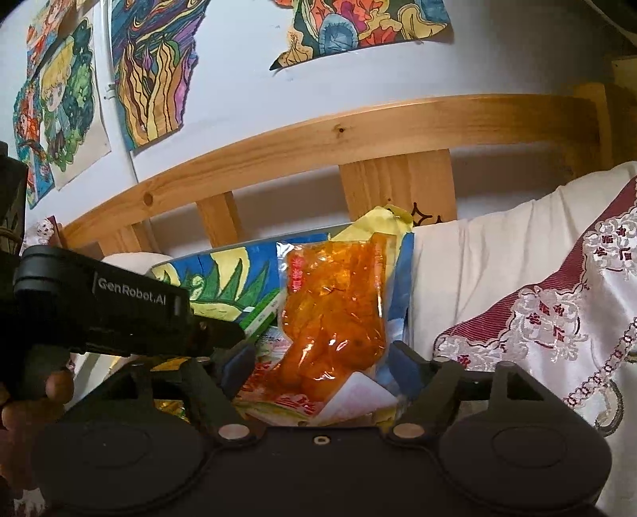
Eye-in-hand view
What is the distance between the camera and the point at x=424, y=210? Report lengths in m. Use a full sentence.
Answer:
The point at x=424, y=210 appears at a camera distance of 0.297 m.
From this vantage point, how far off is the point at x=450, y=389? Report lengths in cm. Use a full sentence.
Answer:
The point at x=450, y=389 lies at roughly 7.4 cm from the camera.
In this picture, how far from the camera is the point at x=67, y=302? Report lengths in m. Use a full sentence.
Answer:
Along the camera's viewing axis, the point at x=67, y=302 is 0.081 m out.
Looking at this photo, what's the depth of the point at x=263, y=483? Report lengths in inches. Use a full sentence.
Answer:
The z-distance from the camera to the point at x=263, y=483 is 1.6 in.
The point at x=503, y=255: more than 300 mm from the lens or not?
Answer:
No.
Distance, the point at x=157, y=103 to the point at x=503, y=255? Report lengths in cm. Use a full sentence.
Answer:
The estimated distance from the point at x=503, y=255 to the point at x=157, y=103 is 49.6 cm.
